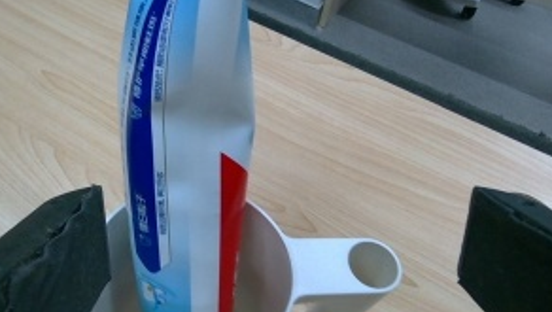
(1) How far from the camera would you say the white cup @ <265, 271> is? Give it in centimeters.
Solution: Around 17.3 cm.
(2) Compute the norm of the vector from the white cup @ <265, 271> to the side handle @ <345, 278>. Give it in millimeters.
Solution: Around 38 mm.
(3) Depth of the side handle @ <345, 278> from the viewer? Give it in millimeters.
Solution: Around 149 mm.
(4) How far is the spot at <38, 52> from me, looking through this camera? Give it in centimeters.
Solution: Around 34.7 cm.
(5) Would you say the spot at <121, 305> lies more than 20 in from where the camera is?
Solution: No.
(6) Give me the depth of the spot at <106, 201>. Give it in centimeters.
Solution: Around 26.2 cm.
